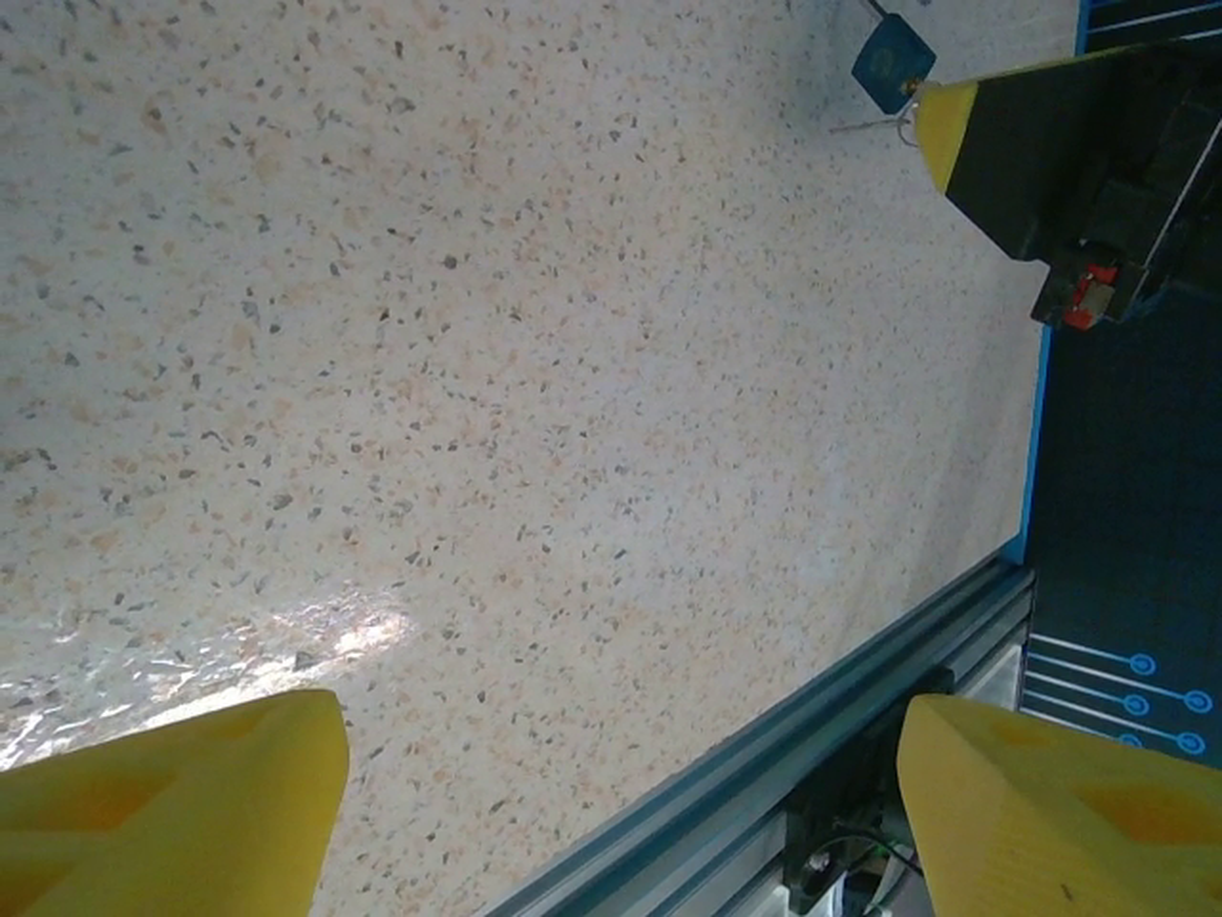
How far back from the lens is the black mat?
606mm

